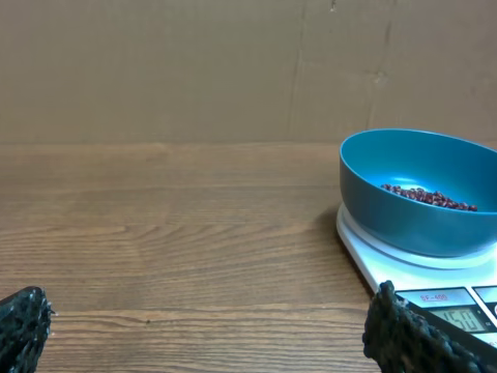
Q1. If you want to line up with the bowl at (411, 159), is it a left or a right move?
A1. right

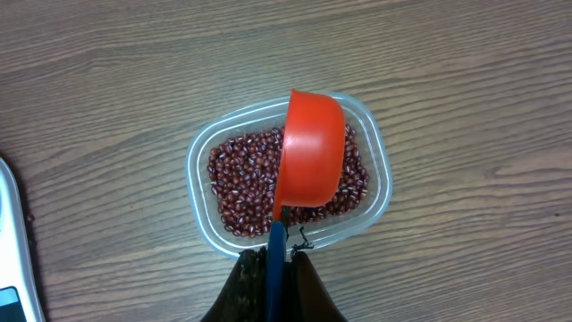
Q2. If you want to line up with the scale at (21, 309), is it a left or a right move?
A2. left

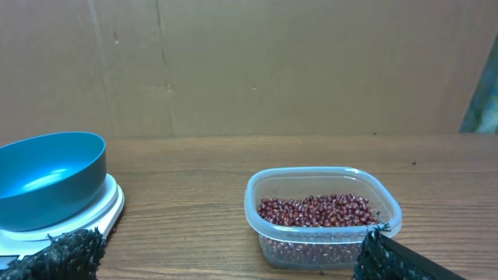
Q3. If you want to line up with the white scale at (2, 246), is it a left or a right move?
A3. left

